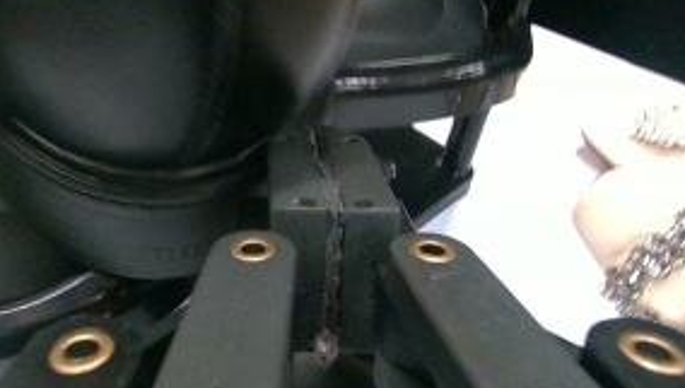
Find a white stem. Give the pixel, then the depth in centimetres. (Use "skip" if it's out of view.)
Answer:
skip
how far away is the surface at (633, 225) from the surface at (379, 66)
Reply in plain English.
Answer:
Just about 11.0 cm.
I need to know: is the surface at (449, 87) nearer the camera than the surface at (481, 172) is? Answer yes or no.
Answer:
Yes
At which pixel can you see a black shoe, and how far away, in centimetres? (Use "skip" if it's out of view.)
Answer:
(129, 39), 9.3 cm
